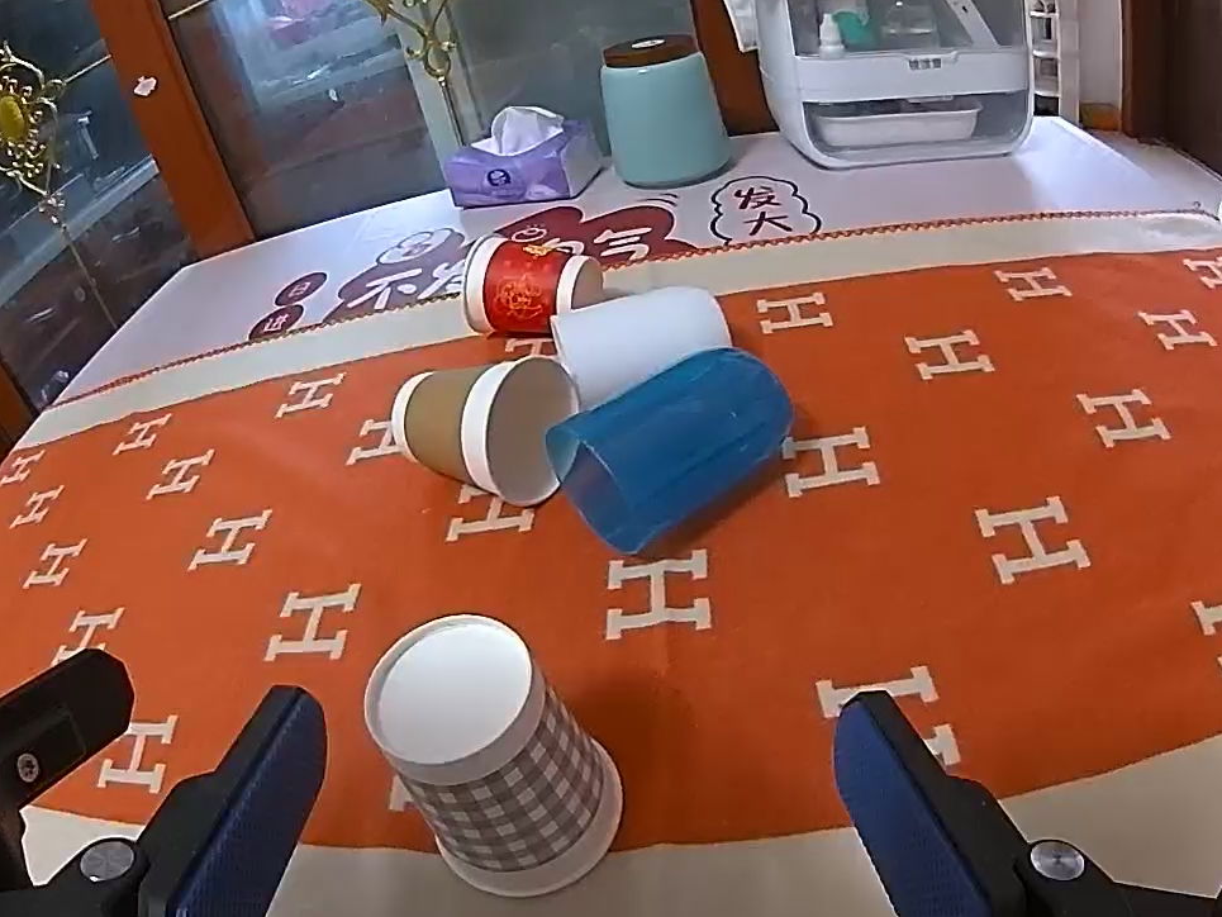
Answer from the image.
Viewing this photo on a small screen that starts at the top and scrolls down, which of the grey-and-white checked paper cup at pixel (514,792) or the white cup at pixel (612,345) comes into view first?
the white cup

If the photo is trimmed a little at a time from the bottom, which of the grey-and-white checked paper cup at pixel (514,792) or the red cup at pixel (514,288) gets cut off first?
the grey-and-white checked paper cup

